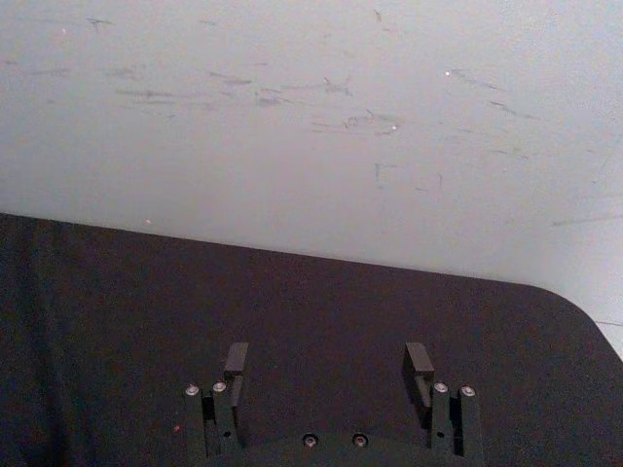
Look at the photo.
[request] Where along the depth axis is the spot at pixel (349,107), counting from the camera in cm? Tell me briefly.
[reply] It's 35.0 cm away.
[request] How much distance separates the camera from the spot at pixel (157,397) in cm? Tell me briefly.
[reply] The depth is 27.2 cm.
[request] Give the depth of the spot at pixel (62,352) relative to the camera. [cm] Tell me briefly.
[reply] Close to 29.5 cm.
